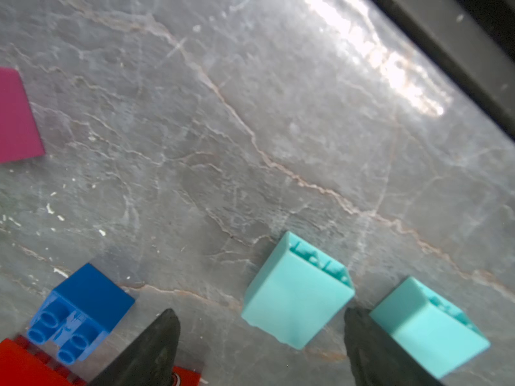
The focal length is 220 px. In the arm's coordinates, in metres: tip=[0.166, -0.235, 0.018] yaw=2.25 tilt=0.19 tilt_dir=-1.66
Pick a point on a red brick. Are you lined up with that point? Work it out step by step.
Red brick: pixel (11, 365)
Going straight down, the gripper lands at: (261, 316)
Error right in the image: about -0.157 m
Error up in the image: about -0.059 m
Image right, in the arm's axes = (cos(yaw), sin(yaw)) = (cos(2.25), sin(2.25)) = (-0.628, 0.778)
Image up, in the arm's axes = (-sin(yaw), cos(yaw)) = (-0.778, -0.628)
Move = error right * image right + error up * image up = -0.157 * (-0.628, 0.778) + (-0.059) * (-0.778, -0.628) = (0.144, -0.085) m
New position = tip + move = (0.166, -0.235) + (0.144, -0.085) = (0.310, -0.320) m
Distance to move = sqrt(0.144^2 + (-0.085)^2) = 0.167 m
Lined up (within 0.02 m)? 0.167 >= 0.02, so no
